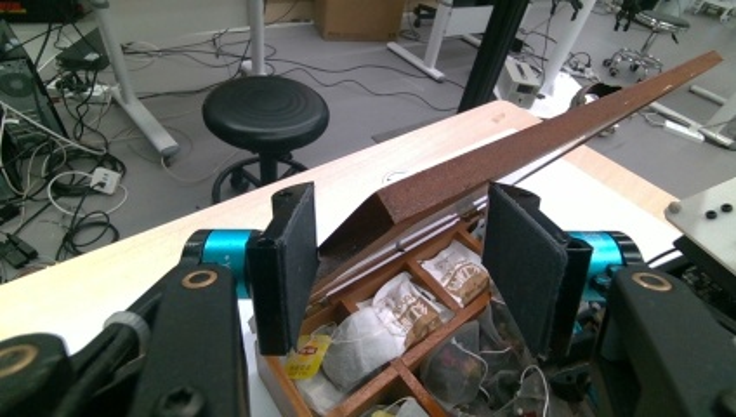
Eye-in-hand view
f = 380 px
Between the box located at (348, 19) and the yellow tag located at (304, 360), the one closer to the camera is the yellow tag.
The distance from the tea bag located at (455, 268) to the yellow tag located at (304, 360) is 0.137 m.
The tea bag located at (455, 268) is approximately 0.044 m in width.
The estimated depth of the tea bag located at (455, 268) from the camera is 0.303 m.
